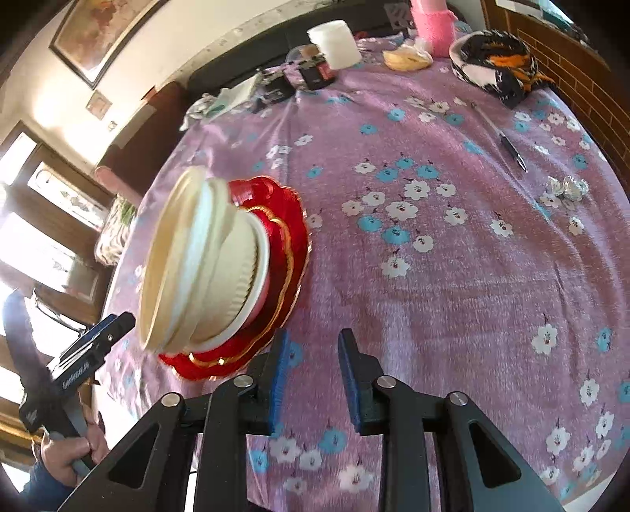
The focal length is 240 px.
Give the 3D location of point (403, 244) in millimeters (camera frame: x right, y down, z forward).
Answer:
(76, -22, 188)

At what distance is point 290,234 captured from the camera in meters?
0.189

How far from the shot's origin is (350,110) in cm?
28.8

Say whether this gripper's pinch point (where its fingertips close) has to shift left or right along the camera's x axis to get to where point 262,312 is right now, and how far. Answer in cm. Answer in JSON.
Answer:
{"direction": "left", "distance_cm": 3.8}

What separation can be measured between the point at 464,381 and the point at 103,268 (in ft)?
10.479

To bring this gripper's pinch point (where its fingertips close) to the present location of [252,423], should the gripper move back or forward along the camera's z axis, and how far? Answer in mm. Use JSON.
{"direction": "back", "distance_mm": 65}

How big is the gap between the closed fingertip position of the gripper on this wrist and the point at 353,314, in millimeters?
62

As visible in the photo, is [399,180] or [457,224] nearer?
[457,224]

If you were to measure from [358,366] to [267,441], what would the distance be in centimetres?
13.1

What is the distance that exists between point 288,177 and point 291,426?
0.266 metres

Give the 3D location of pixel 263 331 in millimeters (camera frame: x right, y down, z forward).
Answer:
(-36, 44, 175)

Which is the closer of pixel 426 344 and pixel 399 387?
pixel 399 387

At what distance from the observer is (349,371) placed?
0.288 ft

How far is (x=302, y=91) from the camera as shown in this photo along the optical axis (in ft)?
1.228

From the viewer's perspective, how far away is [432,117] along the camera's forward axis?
0.218m

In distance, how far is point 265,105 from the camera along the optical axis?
1.366 feet

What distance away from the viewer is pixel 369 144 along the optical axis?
0.248 metres

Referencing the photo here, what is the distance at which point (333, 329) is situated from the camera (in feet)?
0.604

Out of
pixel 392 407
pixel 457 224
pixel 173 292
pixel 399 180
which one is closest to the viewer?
pixel 392 407

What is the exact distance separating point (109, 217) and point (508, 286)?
3.288 m

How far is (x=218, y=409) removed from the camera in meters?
0.062

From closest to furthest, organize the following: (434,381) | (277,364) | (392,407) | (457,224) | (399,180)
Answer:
(392,407), (277,364), (434,381), (457,224), (399,180)

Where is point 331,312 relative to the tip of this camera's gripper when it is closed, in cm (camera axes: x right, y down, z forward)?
(1.5, -0.4, 6.1)

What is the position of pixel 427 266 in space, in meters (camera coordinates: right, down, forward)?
(0.090, -0.004, 0.172)

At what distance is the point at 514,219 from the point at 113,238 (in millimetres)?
2557

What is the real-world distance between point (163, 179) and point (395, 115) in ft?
1.709

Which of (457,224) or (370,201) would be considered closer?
(457,224)
